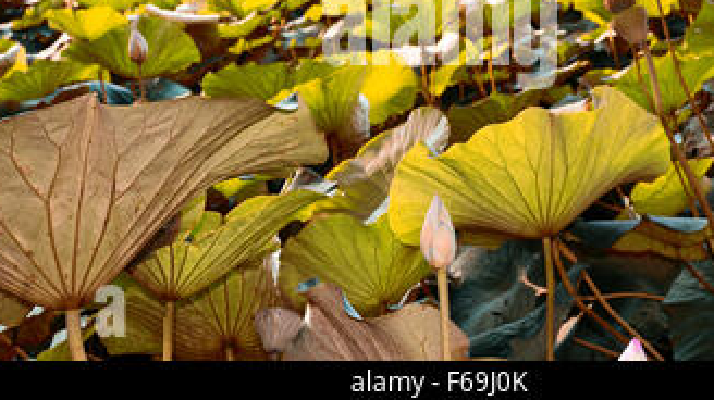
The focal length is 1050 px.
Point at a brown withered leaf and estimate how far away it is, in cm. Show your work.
Location: (371, 333)
Opposite edges: (303, 329), (469, 340)
Size in pixels = sqrt((469 - 303)^2 + (340 - 329)^2) = 166 px
True size: about 21.7 cm
Depth = focal length * true size / size in pixels = 1050 * 21.7 / 166 = 137.3 cm
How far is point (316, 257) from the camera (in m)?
1.66
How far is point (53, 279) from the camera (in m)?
1.38
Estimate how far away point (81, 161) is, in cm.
133.3
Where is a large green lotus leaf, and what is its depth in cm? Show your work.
Location: (532, 170)
Opposite edges: (390, 209), (662, 135)
Size in pixels = sqrt((662 - 390)^2 + (209 - 135)^2) = 282 px
True size: about 42.1 cm
Depth = focal length * true size / size in pixels = 1050 * 42.1 / 282 = 156.8 cm
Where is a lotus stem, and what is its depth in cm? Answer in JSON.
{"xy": [691, 175], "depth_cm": 155.8}
